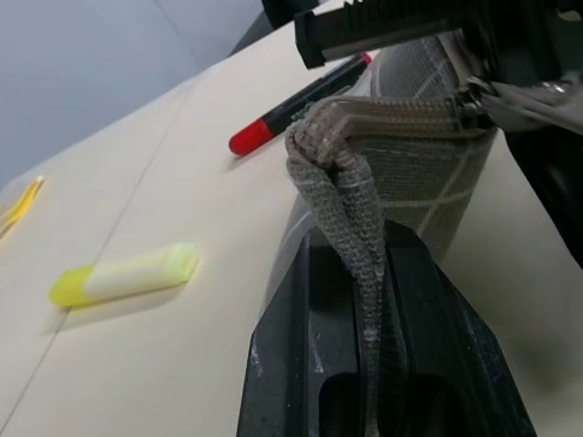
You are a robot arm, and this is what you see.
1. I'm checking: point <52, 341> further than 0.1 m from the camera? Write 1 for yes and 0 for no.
1
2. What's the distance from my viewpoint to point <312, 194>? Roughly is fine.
Looks like 0.07 m.
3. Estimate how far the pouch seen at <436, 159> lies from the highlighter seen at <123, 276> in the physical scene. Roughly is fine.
About 0.27 m.
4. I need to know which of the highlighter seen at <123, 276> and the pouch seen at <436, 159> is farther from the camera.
Farther: the highlighter
